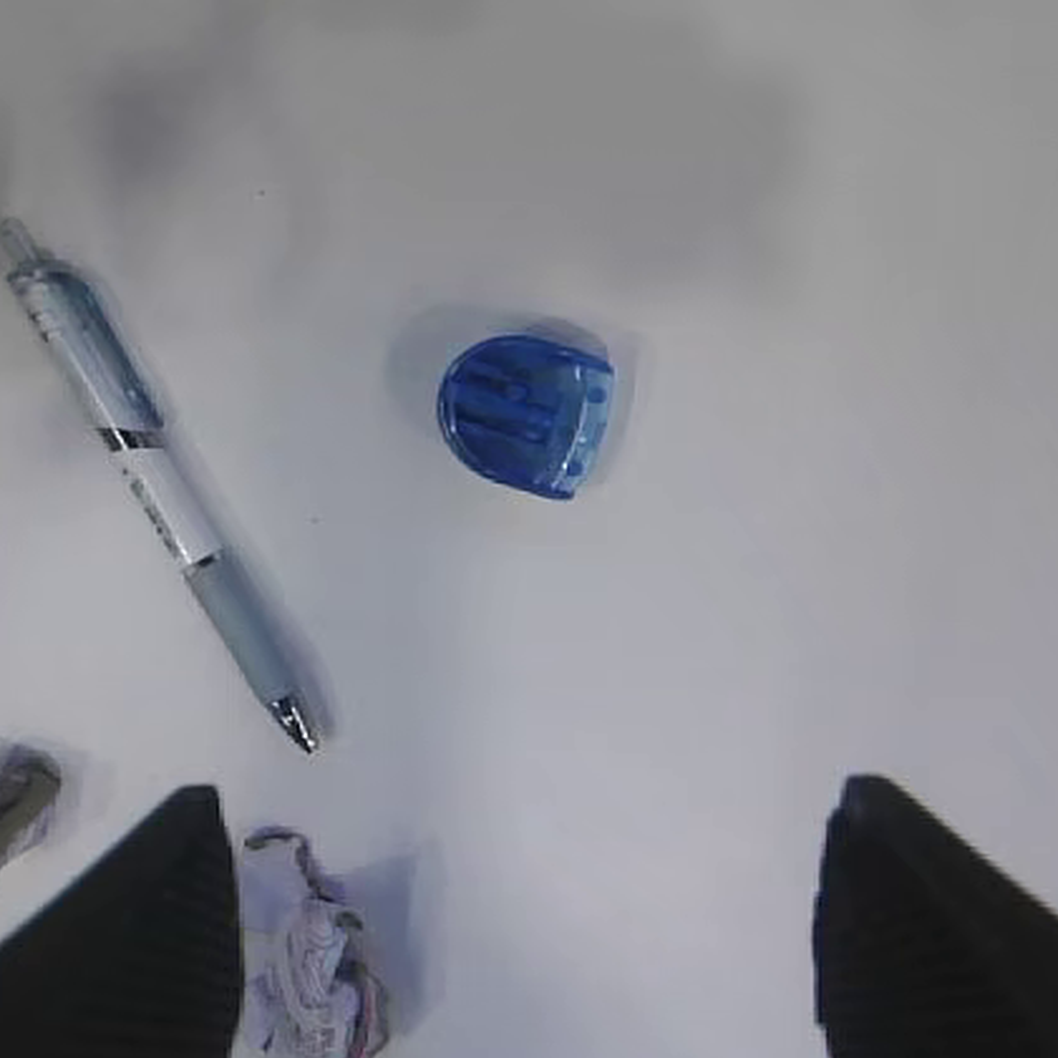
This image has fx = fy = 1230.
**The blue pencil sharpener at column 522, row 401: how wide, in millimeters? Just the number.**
41

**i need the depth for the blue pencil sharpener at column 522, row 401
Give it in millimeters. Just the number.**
297

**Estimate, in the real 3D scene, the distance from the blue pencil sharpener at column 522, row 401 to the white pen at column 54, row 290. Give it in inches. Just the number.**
4.6

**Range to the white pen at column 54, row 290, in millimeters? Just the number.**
303

